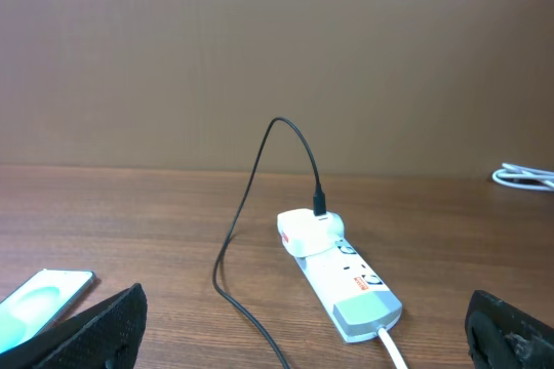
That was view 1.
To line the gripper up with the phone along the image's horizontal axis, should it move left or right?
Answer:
left
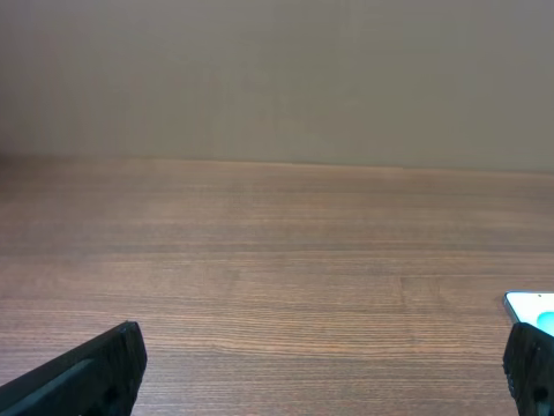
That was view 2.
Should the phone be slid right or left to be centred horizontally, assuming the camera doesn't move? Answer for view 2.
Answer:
left
